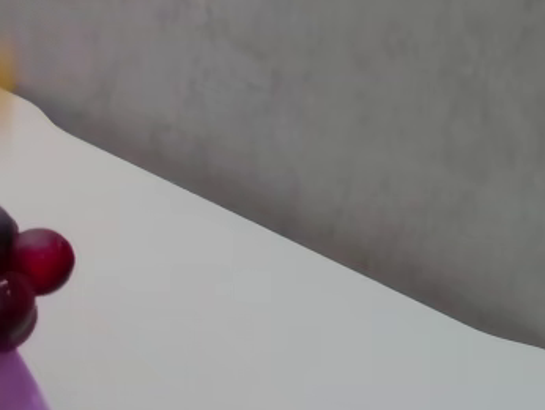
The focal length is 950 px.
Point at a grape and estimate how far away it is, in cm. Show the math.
Location: (41, 256)
Opposite edges: (19, 236), (67, 281)
Span in the image = sqrt((67 - 19)^2 + (281 - 236)^2) = 66 px
Actual span: about 1.7 cm
Depth = focal length * actual span / span in the image = 950 * 1.7 / 66 = 24.5 cm
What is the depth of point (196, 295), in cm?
49.0
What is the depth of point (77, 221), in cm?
52.8
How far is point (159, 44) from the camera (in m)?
0.648
